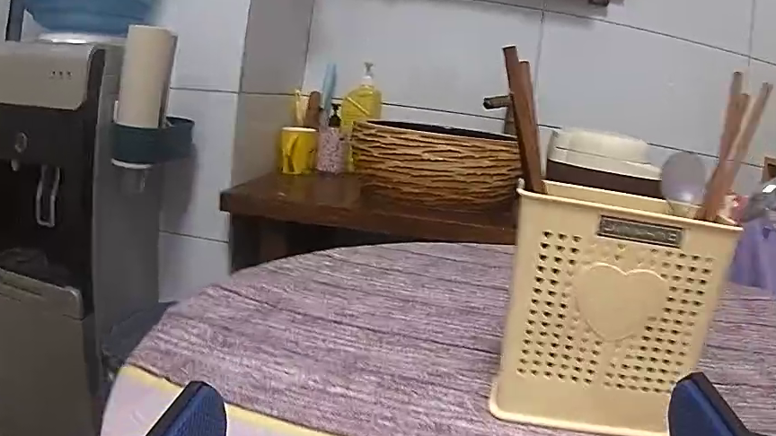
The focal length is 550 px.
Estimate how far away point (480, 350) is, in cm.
45.8
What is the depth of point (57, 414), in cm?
82.1
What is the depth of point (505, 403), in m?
0.355
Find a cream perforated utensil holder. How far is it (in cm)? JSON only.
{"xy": [618, 283], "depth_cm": 32.0}
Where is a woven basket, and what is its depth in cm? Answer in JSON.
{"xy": [409, 161], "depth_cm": 98.3}
